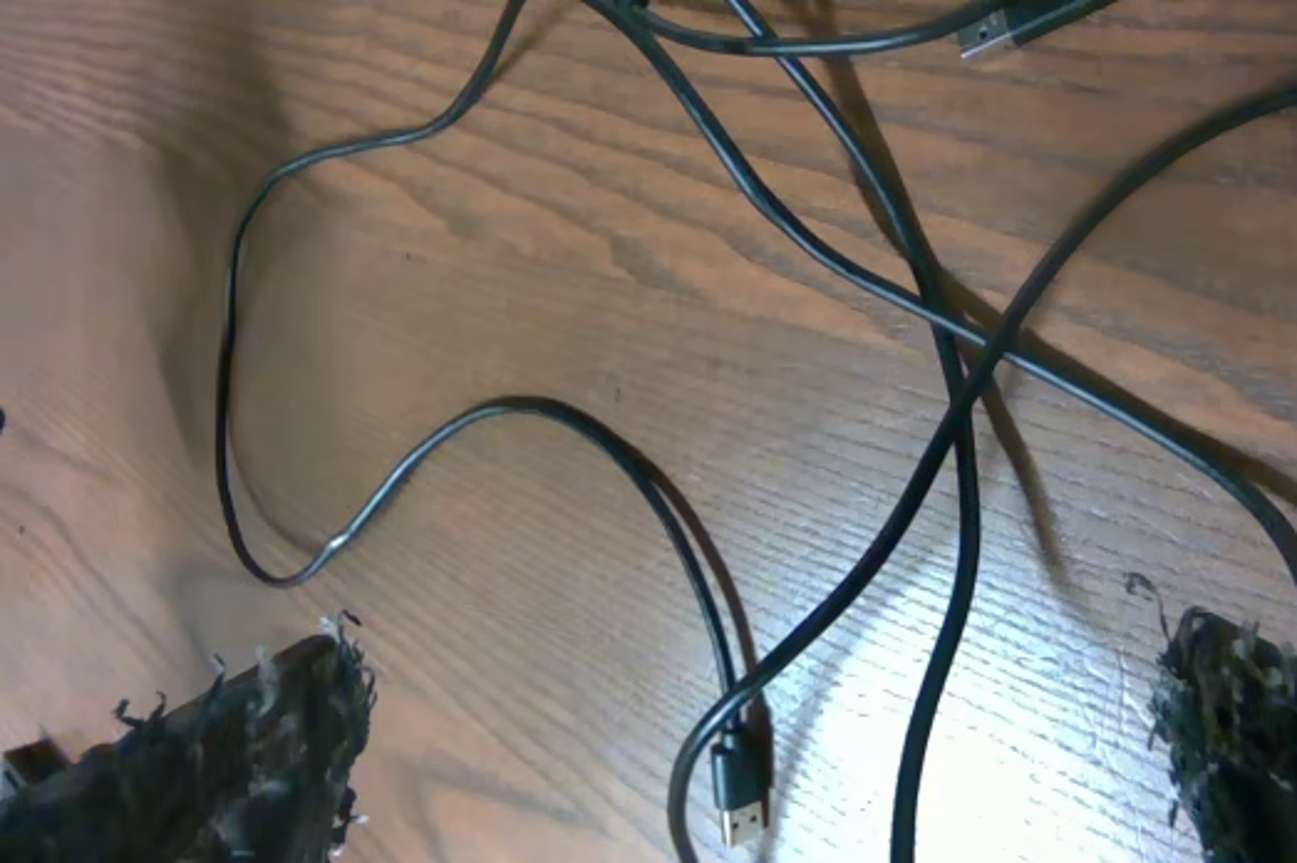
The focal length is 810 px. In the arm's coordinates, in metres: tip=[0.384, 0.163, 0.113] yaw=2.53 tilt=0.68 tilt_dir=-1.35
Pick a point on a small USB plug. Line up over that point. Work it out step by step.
Small USB plug: at (740, 767)
Spot straight below the gripper: (989, 559)
Gap right in the picture ≈ -0.068 m
Gap up in the picture ≈ -0.065 m
Picture right, in the arm's axes = (cos(yaw), sin(yaw)) = (cos(2.53), sin(2.53)) = (-0.819, 0.574)
Picture up, in the arm's axes = (-sin(yaw), cos(yaw)) = (-0.574, -0.819)
Move = gap right × picture right + gap up × picture up = -0.068 × (-0.819, 0.574) + (-0.065) × (-0.574, -0.819) = (0.093, 0.014) m
Target = tip + move = (0.384, 0.163) + (0.093, 0.014) = (0.477, 0.177) m
Length of the move = √(0.093² + 0.014²) = 0.094 m
Lined up before the move (within 0.02 m)? 0.094 ≥ 0.02, so no
